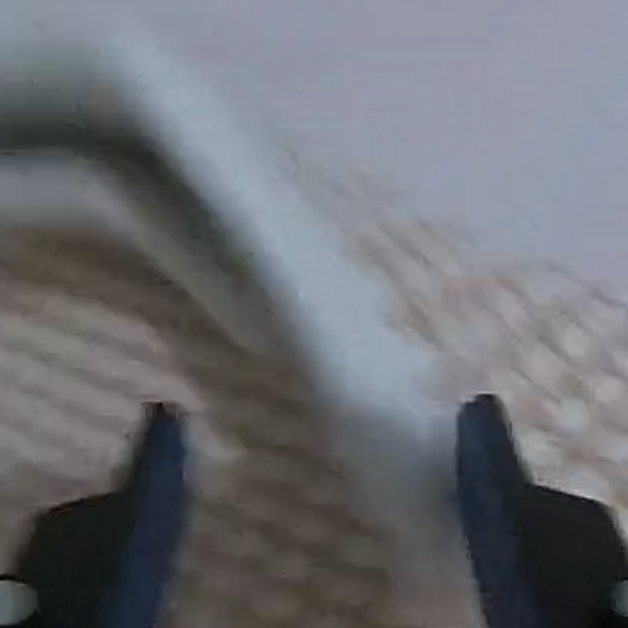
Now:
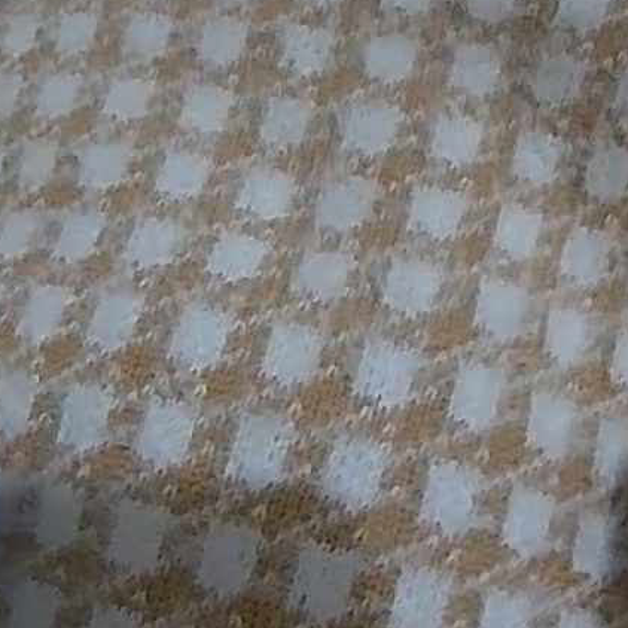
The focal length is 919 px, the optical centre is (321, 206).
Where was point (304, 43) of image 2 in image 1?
out of view
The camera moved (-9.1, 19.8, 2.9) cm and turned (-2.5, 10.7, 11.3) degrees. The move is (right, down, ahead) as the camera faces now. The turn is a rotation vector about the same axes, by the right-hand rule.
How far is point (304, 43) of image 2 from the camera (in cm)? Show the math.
In image 1: out of view, so can't triangulate
Estimated depth ≈ 13.3 cm
